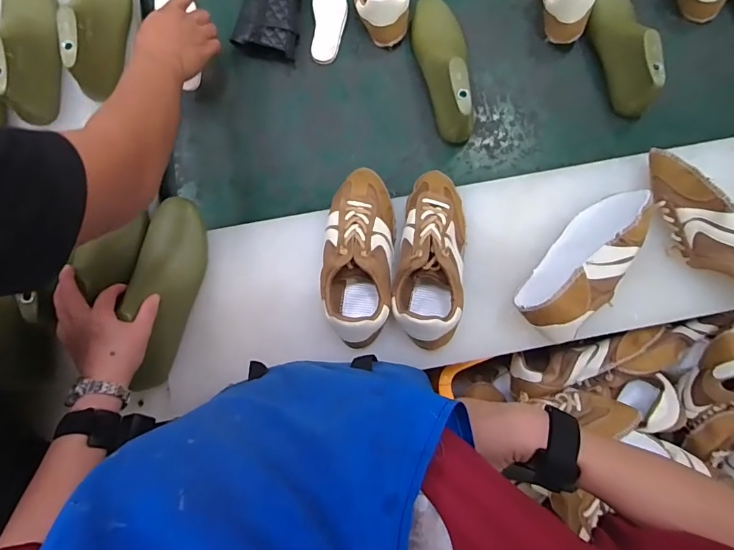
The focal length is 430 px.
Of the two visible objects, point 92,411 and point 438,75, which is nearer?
point 92,411

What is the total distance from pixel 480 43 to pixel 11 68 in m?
0.706

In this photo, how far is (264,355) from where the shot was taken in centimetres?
56.6

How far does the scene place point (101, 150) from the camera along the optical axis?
1.190ft

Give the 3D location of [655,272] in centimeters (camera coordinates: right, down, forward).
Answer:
(39.8, -0.5, 60.5)

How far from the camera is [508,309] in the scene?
58.6 cm

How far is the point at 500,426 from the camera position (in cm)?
37.7

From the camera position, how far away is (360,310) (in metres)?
0.577

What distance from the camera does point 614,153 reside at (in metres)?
0.668

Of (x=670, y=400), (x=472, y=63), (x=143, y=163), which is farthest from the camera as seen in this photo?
(x=472, y=63)

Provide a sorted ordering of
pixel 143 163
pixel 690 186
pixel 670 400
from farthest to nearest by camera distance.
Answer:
pixel 670 400 > pixel 690 186 > pixel 143 163

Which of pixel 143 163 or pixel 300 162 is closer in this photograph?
pixel 143 163

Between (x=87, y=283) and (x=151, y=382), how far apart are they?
0.145m

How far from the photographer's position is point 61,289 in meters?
0.488

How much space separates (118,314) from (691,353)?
788mm

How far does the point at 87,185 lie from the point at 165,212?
0.236m

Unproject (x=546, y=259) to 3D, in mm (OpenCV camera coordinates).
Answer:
(234, -21, 569)

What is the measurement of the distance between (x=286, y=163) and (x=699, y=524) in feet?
2.024

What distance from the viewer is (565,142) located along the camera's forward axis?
0.681 meters

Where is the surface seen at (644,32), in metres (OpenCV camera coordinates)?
(0.410, -0.359, 0.634)

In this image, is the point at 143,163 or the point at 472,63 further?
the point at 472,63

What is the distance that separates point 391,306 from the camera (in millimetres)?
543

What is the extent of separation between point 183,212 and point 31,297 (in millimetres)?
200
